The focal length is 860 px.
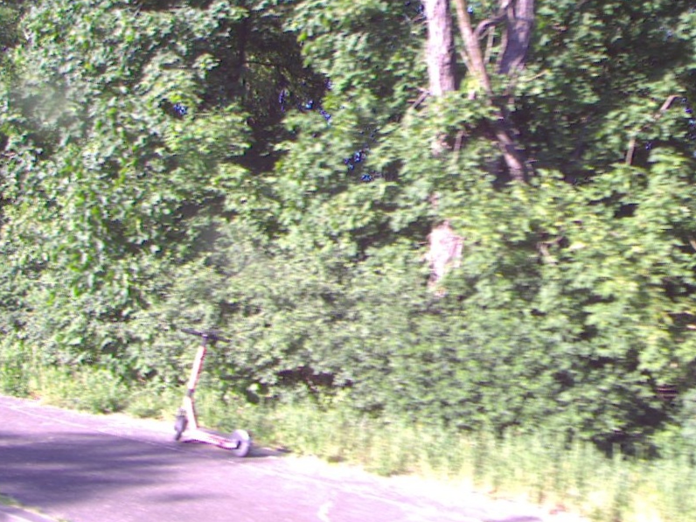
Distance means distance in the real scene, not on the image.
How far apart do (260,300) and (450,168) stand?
2.85 meters

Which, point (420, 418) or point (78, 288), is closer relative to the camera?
point (420, 418)

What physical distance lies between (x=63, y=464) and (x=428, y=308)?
14.6 ft

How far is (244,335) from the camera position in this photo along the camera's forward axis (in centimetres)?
1094

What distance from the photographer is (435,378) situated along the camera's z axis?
918 cm

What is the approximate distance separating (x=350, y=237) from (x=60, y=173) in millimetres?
6155

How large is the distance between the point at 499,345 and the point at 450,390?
69cm

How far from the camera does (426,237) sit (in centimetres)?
1146

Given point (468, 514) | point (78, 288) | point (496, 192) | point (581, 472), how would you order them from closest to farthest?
1. point (468, 514)
2. point (581, 472)
3. point (496, 192)
4. point (78, 288)

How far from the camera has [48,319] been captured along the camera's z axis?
1281 cm

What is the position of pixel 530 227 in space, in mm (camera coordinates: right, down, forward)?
(2113, -365, 9917)

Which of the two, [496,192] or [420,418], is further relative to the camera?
[496,192]

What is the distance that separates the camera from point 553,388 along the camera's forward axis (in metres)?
8.41

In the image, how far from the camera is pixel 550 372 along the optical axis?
339 inches

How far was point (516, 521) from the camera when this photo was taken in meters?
6.95

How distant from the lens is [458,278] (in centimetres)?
1006

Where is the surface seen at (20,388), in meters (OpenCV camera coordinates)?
(-4.33, 1.66, 11.82)

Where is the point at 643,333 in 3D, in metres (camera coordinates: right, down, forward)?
(3.05, 0.71, 8.67)

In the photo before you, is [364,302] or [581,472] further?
[364,302]

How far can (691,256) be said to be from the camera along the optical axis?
12247 millimetres

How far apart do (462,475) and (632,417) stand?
87.4 inches

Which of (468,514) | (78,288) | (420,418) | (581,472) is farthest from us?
(78,288)

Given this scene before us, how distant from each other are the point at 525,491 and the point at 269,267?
489 cm
